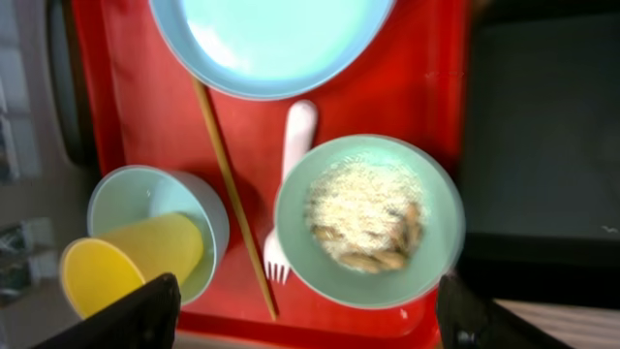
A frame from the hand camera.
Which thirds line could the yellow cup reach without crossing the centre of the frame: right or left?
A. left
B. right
A
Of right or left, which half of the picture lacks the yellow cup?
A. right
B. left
A
